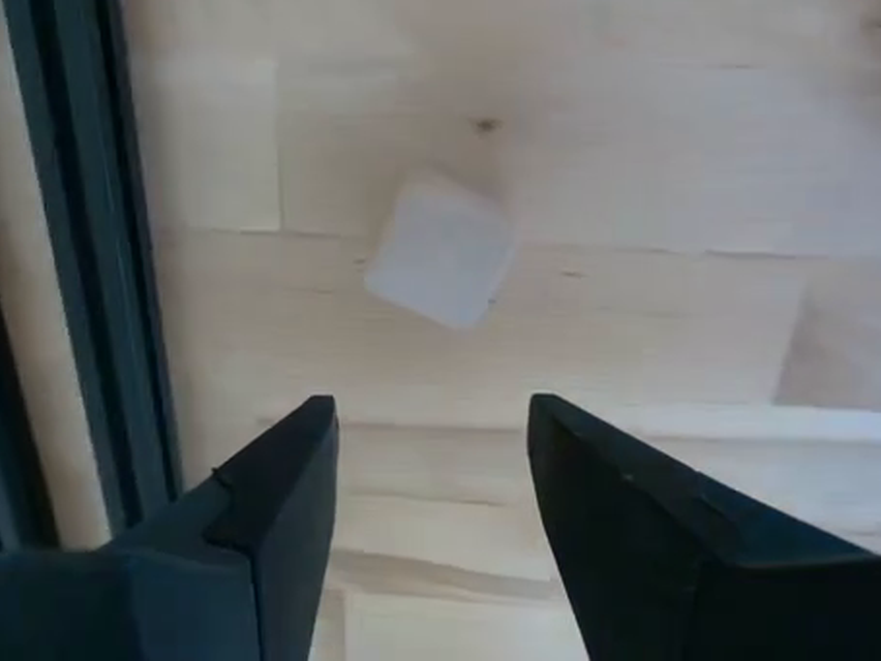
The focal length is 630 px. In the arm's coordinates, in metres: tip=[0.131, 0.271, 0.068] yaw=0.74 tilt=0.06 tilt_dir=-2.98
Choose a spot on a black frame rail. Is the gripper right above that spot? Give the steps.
Black frame rail: at (76, 254)
Where the gripper would land: (419, 294)
Offset right in the picture ≈ -0.098 m
Offset up in the picture ≈ 0.015 m
Picture right, in the arm's axes = (cos(yaw), sin(yaw)) = (cos(0.74), sin(0.74)) = (0.738, 0.674)
Picture up, in the arm's axes = (-sin(yaw), cos(yaw)) = (-0.674, 0.738)
Move = offset right × picture right + offset up × picture up = -0.098 × (0.738, 0.674) + 0.015 × (-0.674, 0.738) = (-0.082, -0.055) m
Goal = tip + move = (0.131, 0.271) + (-0.082, -0.055) = (0.049, 0.216) m
Length of the move = √((-0.082)² + (-0.055)²) = 0.099 m
Lined up (within 0.02 m)? 0.099 ≥ 0.02, so no
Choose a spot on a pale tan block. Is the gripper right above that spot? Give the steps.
Pale tan block: at (444, 251)
Where the gripper would land: (419, 294)
Offset right in the picture ≈ 0.007 m
Offset up in the picture ≈ 0.014 m
Picture right, in the arm's axes = (cos(yaw), sin(yaw)) = (cos(0.74), sin(0.74)) = (0.738, 0.674)
Picture up, in the arm's axes = (-sin(yaw), cos(yaw)) = (-0.674, 0.738)
Move = offset right × picture right + offset up × picture up = 0.007 × (0.738, 0.674) + 0.014 × (-0.674, 0.738) = (-0.004, 0.015) m
Goal = tip + move = (0.131, 0.271) + (-0.004, 0.015) = (0.127, 0.286) m
Length of the move = √((-0.004)² + 0.015²) = 0.016 m
Lined up (within 0.02 m)? 0.016 < 0.02, so yes
